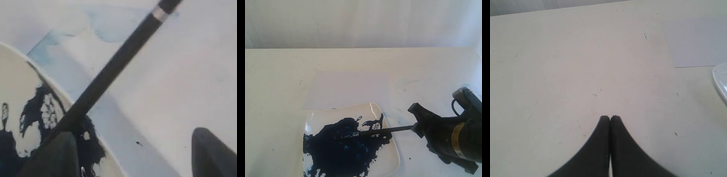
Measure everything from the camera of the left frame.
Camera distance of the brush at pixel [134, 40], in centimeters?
21.9 cm

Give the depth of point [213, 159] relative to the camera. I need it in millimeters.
92 mm

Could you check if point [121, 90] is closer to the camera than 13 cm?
no

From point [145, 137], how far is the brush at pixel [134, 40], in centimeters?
6.8 cm

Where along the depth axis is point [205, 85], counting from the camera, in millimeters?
191 mm

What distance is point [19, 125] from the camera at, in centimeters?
28.4 cm

